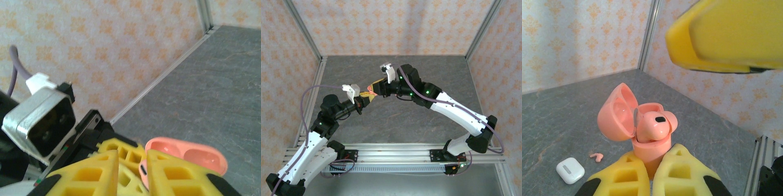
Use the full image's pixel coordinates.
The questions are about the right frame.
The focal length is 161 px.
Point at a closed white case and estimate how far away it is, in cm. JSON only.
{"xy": [570, 170], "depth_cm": 35.1}
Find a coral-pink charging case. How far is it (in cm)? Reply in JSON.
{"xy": [644, 150], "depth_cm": 7.9}
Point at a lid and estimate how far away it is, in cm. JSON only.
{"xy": [618, 112], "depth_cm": 8.3}
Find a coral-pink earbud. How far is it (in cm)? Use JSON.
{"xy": [654, 124], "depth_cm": 7.6}
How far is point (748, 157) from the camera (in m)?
0.56
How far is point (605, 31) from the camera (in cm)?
69.6
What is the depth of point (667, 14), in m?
0.81
